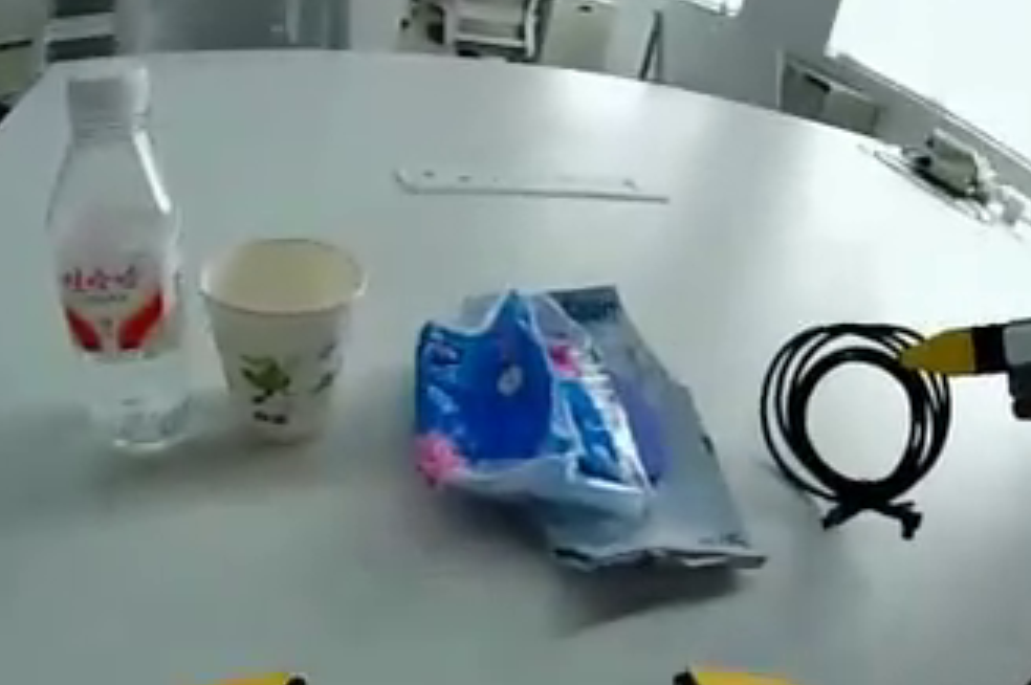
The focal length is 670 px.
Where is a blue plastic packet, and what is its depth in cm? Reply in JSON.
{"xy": [523, 419], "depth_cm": 31.1}
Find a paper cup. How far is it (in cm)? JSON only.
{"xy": [287, 394], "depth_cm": 28.9}
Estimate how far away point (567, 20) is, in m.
3.22
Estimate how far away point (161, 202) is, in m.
0.23
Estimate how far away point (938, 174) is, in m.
1.39
